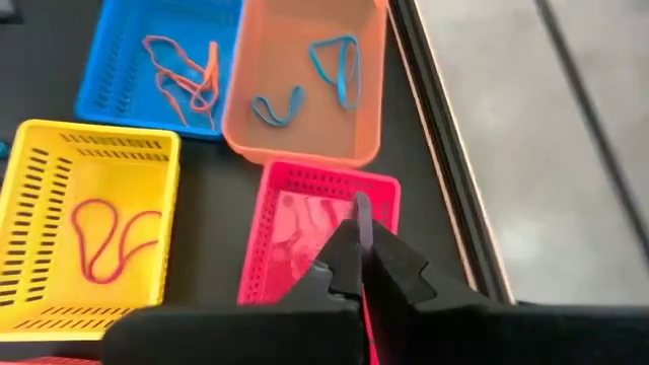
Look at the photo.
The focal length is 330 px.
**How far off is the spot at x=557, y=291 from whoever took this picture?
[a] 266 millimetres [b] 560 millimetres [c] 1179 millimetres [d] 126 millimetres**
c

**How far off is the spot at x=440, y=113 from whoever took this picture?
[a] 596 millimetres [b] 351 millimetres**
b

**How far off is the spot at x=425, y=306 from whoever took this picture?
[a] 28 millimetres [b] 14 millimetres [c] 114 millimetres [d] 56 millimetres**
d

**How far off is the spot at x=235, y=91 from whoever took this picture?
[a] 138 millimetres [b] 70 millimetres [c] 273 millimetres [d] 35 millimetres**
c

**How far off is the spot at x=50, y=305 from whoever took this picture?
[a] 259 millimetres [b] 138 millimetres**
a

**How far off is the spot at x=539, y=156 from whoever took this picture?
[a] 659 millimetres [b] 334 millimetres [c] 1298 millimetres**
c

